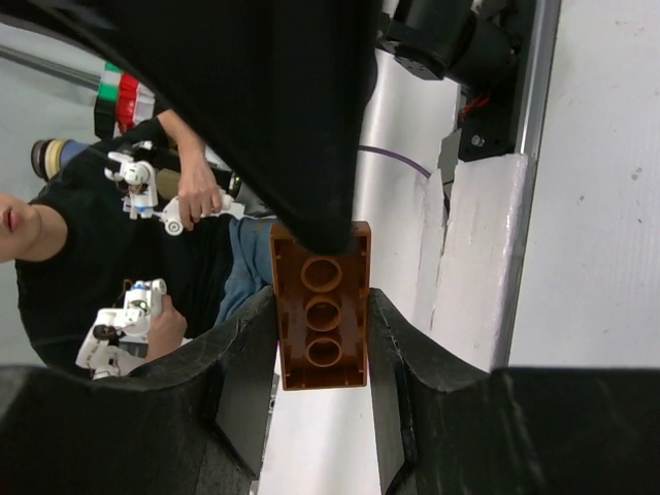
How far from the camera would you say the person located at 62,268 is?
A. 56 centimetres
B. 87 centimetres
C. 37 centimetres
B
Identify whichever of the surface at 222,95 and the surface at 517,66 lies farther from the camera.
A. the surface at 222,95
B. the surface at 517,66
B
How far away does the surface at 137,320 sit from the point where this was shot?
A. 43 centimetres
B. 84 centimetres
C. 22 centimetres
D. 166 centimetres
B
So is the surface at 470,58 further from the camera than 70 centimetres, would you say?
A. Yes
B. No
B
